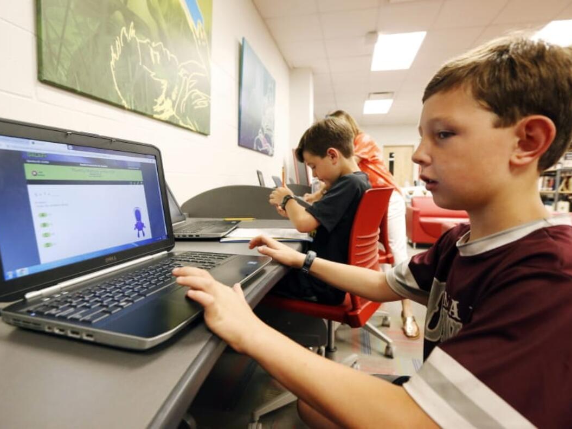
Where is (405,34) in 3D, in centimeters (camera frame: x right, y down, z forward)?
(129, -193, 342)

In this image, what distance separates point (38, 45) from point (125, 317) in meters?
0.86

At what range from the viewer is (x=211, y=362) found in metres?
0.38

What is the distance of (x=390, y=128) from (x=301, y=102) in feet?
17.8

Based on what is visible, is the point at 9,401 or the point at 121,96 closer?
the point at 9,401

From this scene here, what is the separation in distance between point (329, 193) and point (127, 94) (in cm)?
84

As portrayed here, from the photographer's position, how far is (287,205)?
4.17 feet

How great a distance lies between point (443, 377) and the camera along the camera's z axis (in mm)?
391

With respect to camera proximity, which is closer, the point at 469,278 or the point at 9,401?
the point at 9,401

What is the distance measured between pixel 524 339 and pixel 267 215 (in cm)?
119

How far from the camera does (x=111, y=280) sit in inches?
21.5

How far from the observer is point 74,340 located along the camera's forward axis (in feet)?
1.25

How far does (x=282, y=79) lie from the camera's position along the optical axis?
3.97 metres

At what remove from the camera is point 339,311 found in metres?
1.16

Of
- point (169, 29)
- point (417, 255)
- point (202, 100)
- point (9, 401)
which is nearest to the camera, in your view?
point (9, 401)

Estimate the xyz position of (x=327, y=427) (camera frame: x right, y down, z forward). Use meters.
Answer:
(0.09, 0.47, 0.70)

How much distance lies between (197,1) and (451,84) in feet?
5.17

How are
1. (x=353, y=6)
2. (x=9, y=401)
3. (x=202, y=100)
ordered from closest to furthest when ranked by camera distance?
(x=9, y=401), (x=202, y=100), (x=353, y=6)

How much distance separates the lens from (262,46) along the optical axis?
3031 mm

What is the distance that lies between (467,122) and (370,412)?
0.46m

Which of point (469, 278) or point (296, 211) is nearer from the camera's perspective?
point (469, 278)

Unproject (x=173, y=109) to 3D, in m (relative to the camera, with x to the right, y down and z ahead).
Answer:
(-0.51, -0.48, 1.44)

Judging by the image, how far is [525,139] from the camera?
51cm
